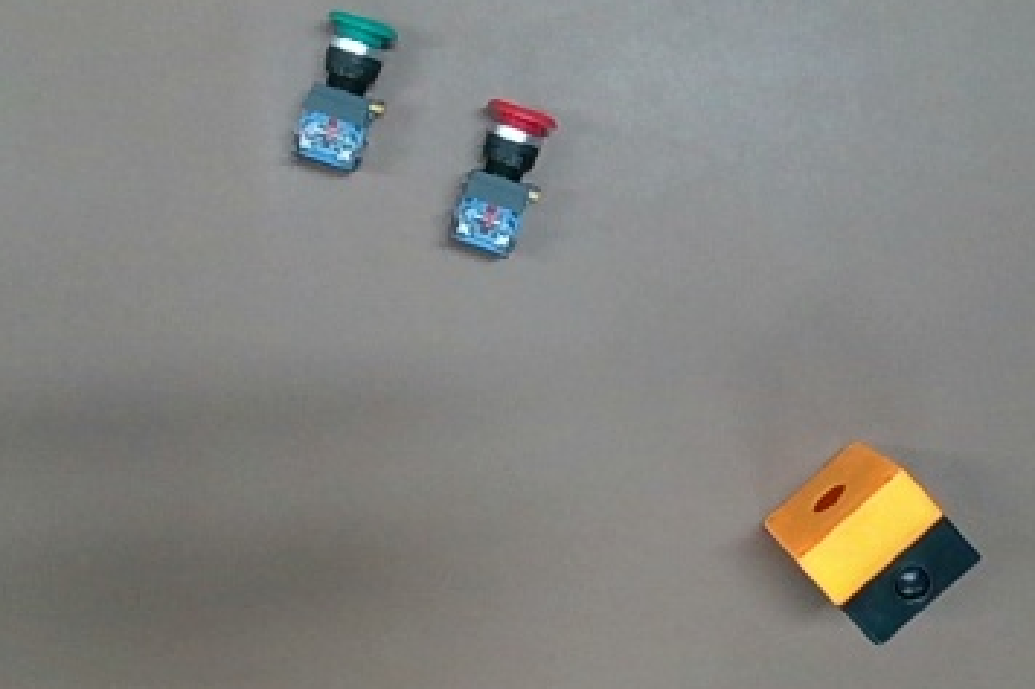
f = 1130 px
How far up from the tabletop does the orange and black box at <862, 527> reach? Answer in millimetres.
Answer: 76 millimeters.
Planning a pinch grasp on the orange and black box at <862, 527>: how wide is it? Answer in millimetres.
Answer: 91 millimeters.
